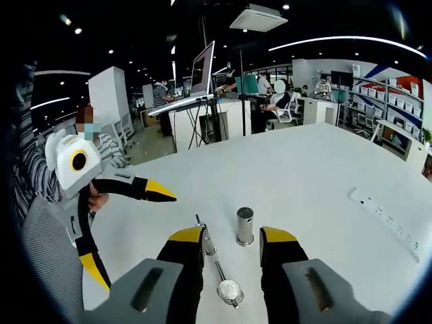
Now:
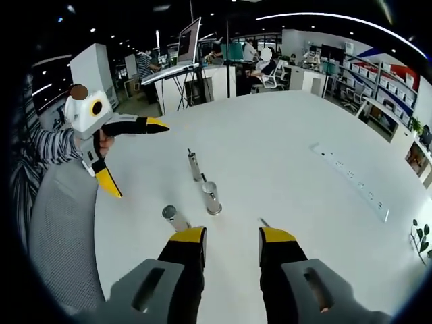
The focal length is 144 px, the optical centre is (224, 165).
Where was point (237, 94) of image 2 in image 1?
[253, 130]
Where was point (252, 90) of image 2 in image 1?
[267, 125]
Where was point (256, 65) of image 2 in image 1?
[270, 98]
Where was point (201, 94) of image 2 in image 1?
[216, 130]
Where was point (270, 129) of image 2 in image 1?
[299, 174]
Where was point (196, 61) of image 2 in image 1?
[210, 92]
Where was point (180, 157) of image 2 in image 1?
[187, 213]
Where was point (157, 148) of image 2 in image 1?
hidden
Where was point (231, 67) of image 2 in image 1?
[246, 102]
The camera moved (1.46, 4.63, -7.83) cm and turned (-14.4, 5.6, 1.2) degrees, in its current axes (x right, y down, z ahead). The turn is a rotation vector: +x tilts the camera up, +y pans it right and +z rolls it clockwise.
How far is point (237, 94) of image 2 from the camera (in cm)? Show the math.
Match in image 1: (253, 130)
Lens distortion: too large to triangulate
Depth by eye ≈ 226.4 cm
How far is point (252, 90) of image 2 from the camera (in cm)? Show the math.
Match in image 1: (267, 125)
Lens distortion: too large to triangulate
Depth by eye ≈ 217.2 cm
